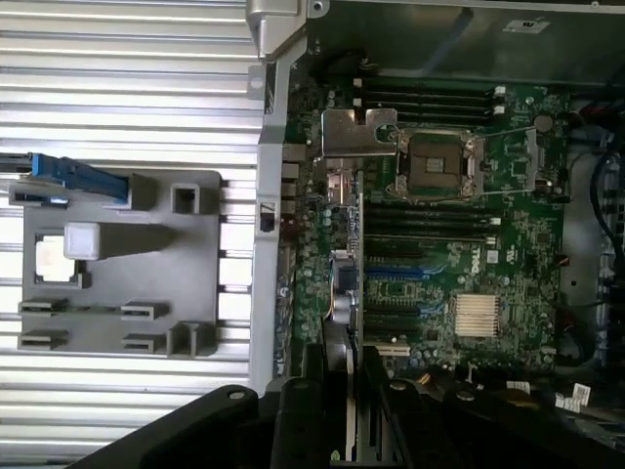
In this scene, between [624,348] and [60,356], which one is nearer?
[624,348]

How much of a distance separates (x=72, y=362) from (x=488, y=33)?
20.90 inches

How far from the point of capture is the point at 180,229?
0.42 meters

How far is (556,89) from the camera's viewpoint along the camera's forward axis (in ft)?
1.32

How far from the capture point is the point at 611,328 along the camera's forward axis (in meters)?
0.36

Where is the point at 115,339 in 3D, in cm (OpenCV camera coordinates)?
(-21.6, 11.1, 42.1)

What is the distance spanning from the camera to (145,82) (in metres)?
0.43

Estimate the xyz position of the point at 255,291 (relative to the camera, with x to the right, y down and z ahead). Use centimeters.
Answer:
(-3.8, 3.5, 26.0)

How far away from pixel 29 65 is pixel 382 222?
431 millimetres

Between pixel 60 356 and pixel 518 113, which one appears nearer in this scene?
pixel 518 113

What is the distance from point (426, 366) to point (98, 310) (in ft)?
1.17

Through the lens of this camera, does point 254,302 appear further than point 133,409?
No

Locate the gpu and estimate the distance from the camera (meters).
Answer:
(353, 283), 0.148 meters

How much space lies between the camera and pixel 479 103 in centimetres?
40.0

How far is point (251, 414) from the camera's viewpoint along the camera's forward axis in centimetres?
9.7

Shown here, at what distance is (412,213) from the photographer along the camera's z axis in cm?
40.6

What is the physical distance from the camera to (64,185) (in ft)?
0.96

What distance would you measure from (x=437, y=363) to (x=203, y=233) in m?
0.29
